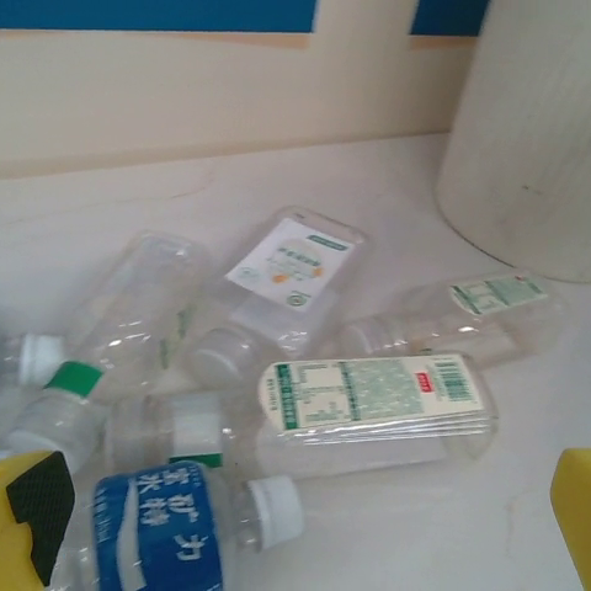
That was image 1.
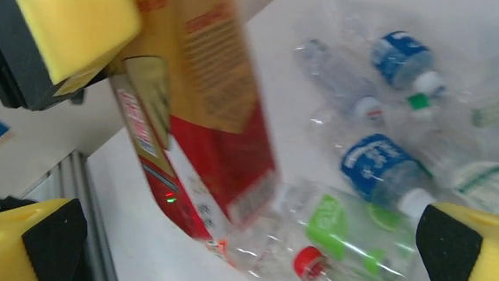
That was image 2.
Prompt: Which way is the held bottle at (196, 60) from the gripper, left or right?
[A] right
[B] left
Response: B

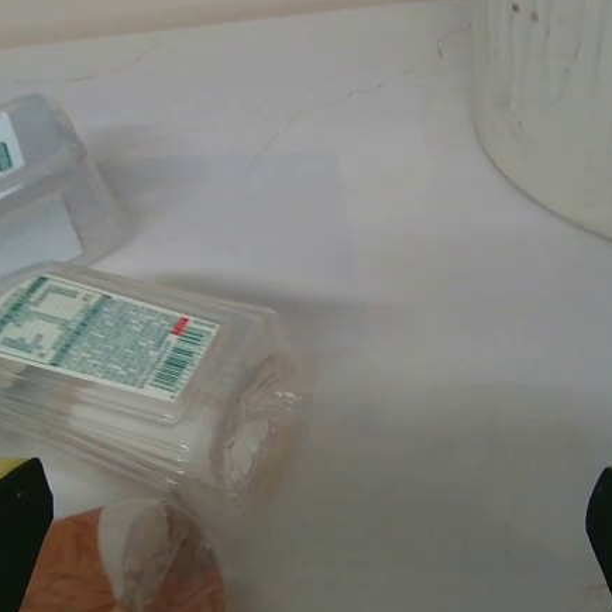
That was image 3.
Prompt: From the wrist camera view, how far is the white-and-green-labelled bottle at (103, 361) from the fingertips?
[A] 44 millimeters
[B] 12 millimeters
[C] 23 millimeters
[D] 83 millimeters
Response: D

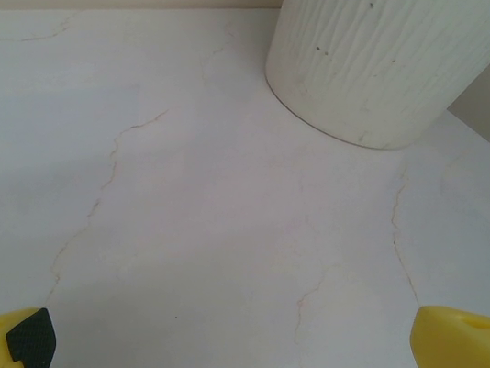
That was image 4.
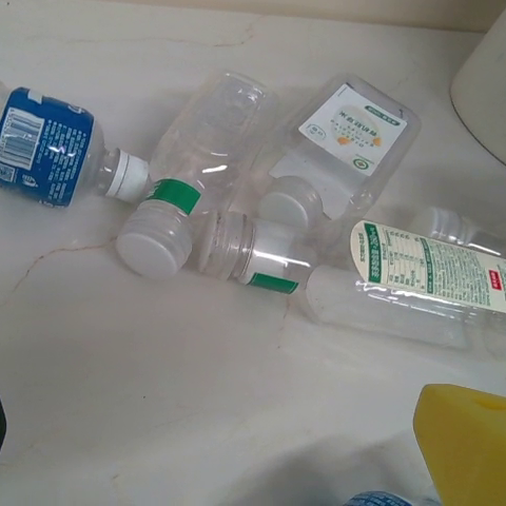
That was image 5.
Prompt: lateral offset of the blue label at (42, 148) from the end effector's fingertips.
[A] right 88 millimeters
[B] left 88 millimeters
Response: B

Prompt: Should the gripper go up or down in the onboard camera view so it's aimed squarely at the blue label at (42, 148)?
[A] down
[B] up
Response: B

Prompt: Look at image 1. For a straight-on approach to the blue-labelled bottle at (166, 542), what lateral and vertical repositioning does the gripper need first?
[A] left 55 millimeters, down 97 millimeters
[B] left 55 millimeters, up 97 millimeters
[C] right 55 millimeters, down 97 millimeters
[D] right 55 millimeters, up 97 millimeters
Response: A

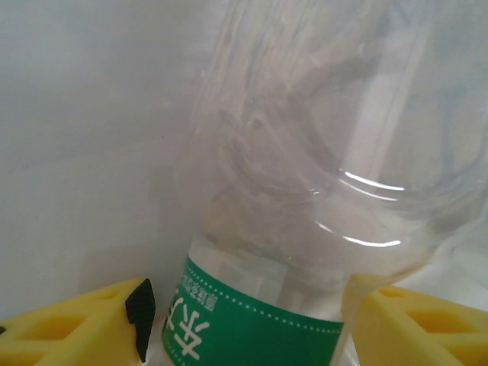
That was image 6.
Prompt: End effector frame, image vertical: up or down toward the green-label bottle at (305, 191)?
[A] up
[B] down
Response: A

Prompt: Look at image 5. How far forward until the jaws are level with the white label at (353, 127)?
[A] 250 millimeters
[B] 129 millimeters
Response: A

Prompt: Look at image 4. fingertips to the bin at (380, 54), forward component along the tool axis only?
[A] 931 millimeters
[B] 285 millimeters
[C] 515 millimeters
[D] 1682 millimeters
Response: B

